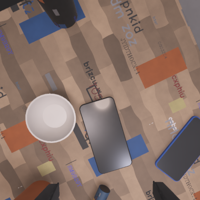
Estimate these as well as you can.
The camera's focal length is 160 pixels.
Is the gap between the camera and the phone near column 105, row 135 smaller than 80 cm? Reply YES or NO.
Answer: YES
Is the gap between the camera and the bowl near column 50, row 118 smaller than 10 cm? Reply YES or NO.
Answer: NO
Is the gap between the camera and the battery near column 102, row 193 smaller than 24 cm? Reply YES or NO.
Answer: NO
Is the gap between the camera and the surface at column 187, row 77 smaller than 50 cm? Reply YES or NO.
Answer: YES
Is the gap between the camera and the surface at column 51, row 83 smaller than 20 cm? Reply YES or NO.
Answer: NO
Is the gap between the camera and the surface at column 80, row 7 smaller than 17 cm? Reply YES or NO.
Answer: NO
